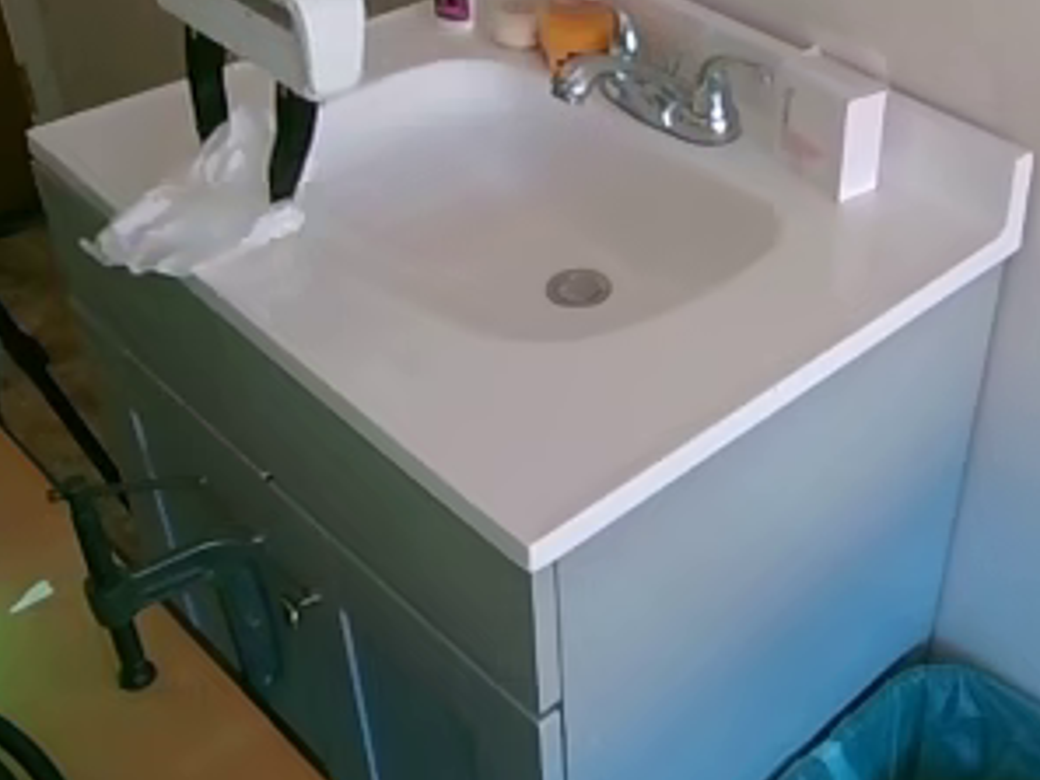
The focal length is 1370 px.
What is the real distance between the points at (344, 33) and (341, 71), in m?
0.025
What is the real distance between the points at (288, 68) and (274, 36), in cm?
2.3
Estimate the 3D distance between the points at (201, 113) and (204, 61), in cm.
4.3
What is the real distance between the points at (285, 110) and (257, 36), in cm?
5.1
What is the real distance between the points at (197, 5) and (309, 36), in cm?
13.5
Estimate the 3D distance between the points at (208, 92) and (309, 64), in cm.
15.5
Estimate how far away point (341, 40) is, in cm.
88.5
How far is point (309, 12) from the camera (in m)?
0.862
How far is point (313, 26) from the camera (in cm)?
86.6
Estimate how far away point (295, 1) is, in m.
0.861
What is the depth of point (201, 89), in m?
0.990
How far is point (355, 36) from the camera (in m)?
0.893
